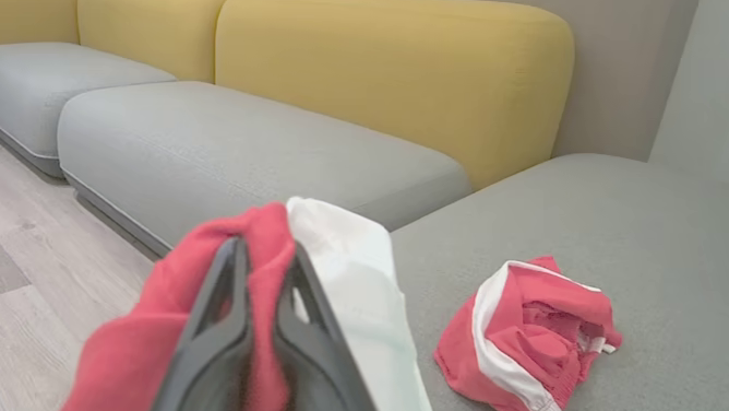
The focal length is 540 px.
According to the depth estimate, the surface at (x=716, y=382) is 60 cm from the camera.
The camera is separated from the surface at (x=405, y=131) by 140 cm.
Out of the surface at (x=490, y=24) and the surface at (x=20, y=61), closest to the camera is the surface at (x=490, y=24).
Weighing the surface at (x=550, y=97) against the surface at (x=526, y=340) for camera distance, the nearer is the surface at (x=526, y=340).
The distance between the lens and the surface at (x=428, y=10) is 135 cm.
